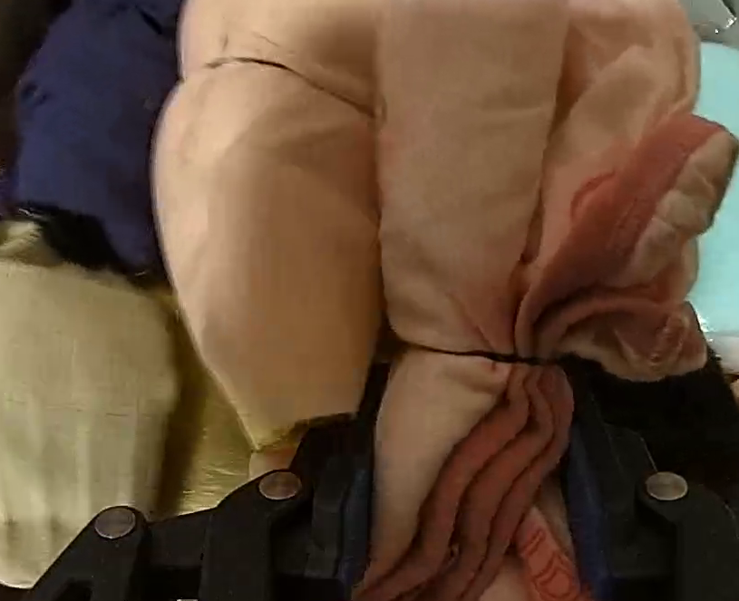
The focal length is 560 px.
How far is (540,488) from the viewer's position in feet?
0.295

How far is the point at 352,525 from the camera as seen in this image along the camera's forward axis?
0.077 meters

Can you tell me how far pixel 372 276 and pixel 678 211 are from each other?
0.157 feet

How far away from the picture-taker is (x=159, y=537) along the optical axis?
7.5 cm

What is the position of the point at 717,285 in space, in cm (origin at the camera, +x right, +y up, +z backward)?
(8.0, 0.2, -11.2)

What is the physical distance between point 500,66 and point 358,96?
2.3cm

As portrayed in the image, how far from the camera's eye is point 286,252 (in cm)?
8.2

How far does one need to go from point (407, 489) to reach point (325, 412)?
1.8cm

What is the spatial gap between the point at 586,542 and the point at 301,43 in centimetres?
8.7

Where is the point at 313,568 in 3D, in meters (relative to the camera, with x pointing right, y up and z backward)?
(-0.009, -0.036, -0.069)

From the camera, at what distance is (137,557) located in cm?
6.7

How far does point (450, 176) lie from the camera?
0.078 meters

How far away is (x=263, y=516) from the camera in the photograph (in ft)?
0.241

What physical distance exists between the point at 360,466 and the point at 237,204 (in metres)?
0.043

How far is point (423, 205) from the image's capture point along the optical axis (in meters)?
0.080

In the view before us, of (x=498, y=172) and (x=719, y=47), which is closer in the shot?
(x=498, y=172)

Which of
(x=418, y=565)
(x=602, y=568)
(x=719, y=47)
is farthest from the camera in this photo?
(x=719, y=47)

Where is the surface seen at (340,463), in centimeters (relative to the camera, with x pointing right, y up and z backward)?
(-0.5, -2.5, -8.4)

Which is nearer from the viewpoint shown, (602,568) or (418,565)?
(602,568)

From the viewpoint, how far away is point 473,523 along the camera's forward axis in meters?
0.088

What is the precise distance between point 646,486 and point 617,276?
32mm

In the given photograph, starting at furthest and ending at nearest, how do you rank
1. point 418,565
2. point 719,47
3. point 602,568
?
point 719,47 → point 418,565 → point 602,568

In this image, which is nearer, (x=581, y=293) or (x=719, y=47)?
(x=581, y=293)
